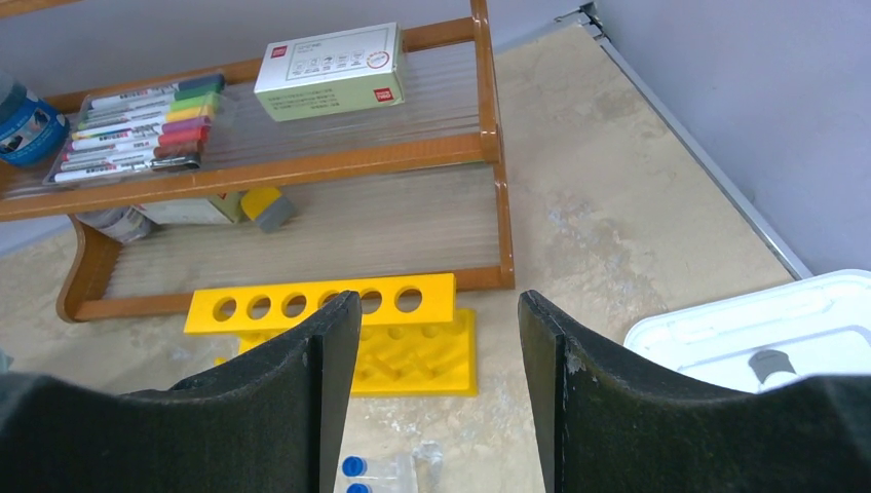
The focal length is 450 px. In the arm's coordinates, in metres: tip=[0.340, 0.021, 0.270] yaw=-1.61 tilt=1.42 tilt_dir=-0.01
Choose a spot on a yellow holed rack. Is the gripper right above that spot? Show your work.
Yellow holed rack: pixel (411, 354)
Spot straight below the gripper: (510, 422)
Offset right in the image ~ -0.081 m
Offset up in the image ~ 0.058 m
Image right, in the arm's axes = (cos(yaw), sin(yaw)) = (cos(-1.61), sin(-1.61)) = (-0.039, -0.999)
Image up, in the arm's axes = (-sin(yaw), cos(yaw)) = (0.999, -0.039)
Move = offset right * image right + offset up * image up = -0.081 * (-0.039, -0.999) + 0.058 * (0.999, -0.039) = (0.061, 0.079) m
Goal = tip + move = (0.340, 0.021) + (0.061, 0.079) = (0.401, 0.100) m
Distance to move = sqrt(0.061**2 + 0.079**2) = 0.100 m
Lined up (within 0.02 m)? 0.100 >= 0.02, so no
